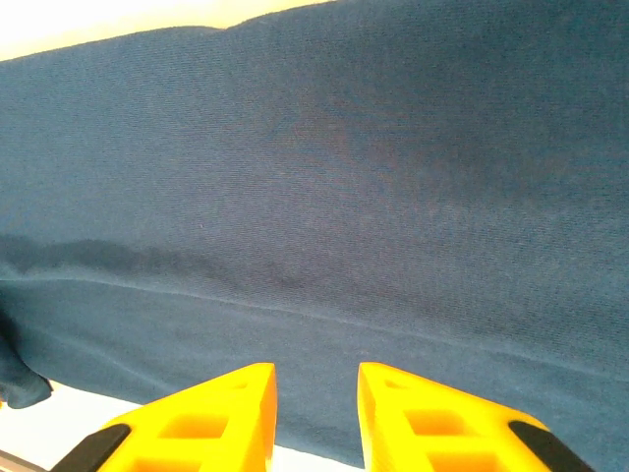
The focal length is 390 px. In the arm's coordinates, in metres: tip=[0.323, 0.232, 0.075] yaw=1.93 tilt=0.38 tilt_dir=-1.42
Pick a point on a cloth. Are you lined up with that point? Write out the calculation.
Cloth: at (315, 191)
Where the gripper would land: (375, 271)
Error right in the picture ≈ -0.023 m
Error up in the picture ≈ 0.029 m
Picture right, in the arm's axes = (cos(yaw), sin(yaw)) = (cos(1.93), sin(1.93)) = (-0.352, 0.936)
Picture up, in the arm's axes = (-sin(yaw), cos(yaw)) = (-0.936, -0.352)
Move = error right × picture right + error up × picture up = -0.023 × (-0.352, 0.936) + 0.029 × (-0.936, -0.352) = (-0.019, -0.032) m
Target = tip + move = (0.323, 0.232) + (-0.019, -0.032) = (0.304, 0.200) m
Distance to move = √((-0.019)² + (-0.032)²) = 0.037 m
Lined up (within 0.02 m)? 0.037 ≥ 0.02, so no
